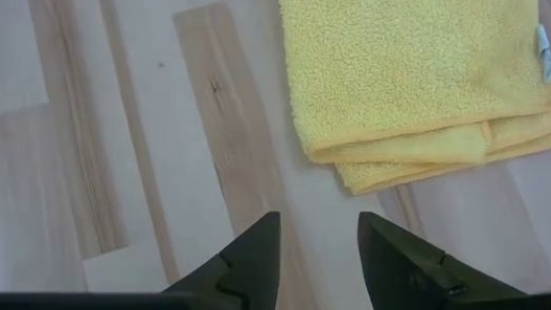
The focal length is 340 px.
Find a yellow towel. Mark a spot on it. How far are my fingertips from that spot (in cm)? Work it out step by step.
Where the fingertips would meet: pixel (321, 223), depth ~ 10.9 cm
Yellow towel: pixel (415, 65), depth ~ 21.5 cm
Forward = object depth - fingertip depth = 21.5 - 10.9 = 10.6 cm
Right of the fingertips ~ 7.0 cm
Down from the fingertips ~ -8.2 cm
Distance = sqrt(forward**2 + right**2 + down**2) = sqrt(10.6**2 + 7.0**2 + (-8.2)**2) = 15.1 cm
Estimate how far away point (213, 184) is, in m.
0.204
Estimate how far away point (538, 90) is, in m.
0.213
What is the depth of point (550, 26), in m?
0.232
